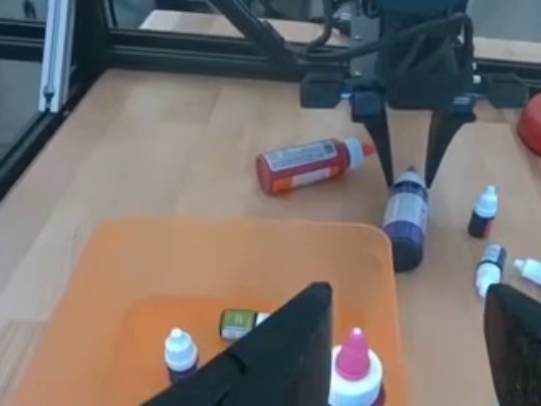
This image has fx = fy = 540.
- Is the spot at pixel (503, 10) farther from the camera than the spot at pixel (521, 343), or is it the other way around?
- the spot at pixel (503, 10)
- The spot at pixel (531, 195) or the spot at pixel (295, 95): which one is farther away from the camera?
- the spot at pixel (295, 95)
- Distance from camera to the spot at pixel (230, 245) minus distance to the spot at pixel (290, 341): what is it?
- 29.8 cm
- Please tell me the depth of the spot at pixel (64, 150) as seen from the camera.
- 54.7 cm
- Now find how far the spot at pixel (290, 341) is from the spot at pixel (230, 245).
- 30.0 cm
